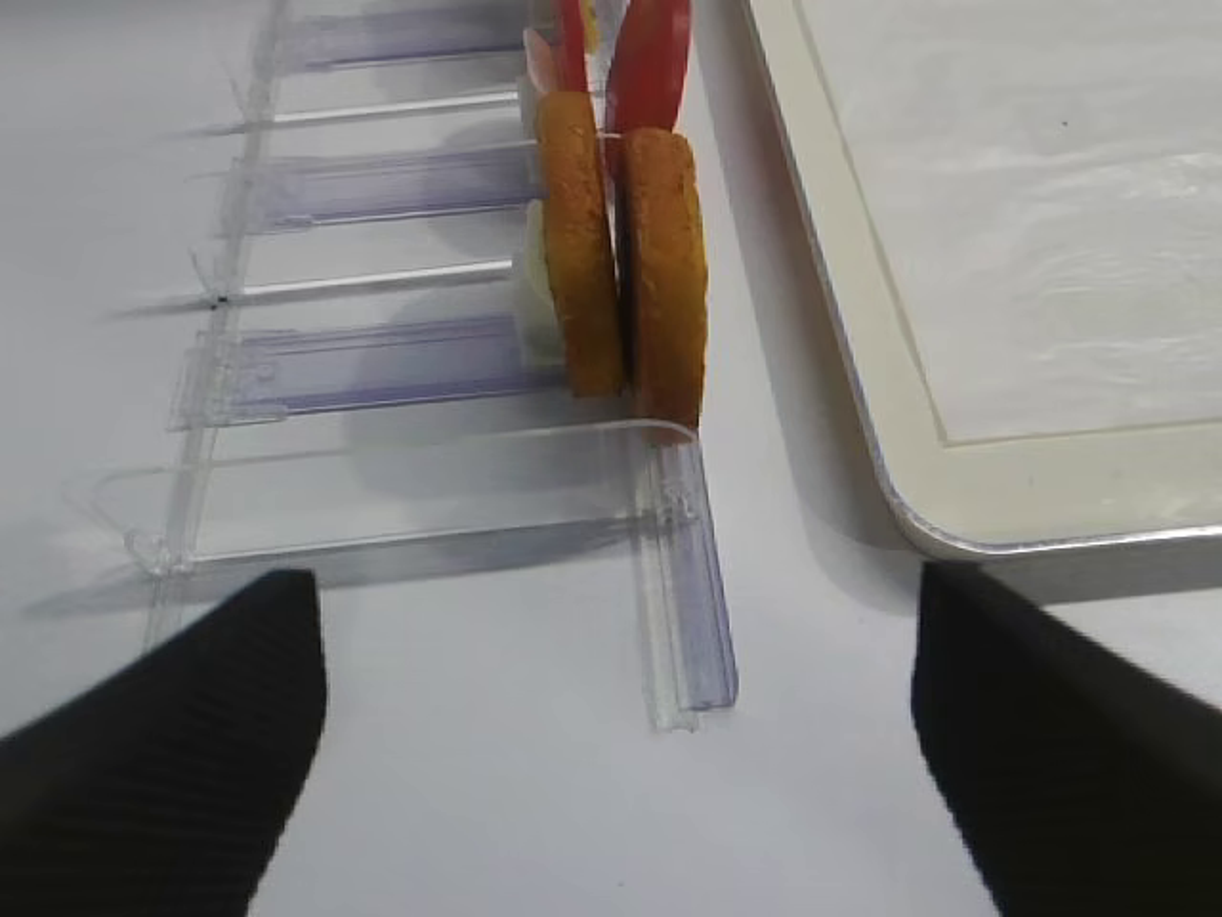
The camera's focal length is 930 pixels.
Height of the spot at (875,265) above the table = 0.0 cm
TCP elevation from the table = 16.5 cm
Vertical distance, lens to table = 28.1 cm
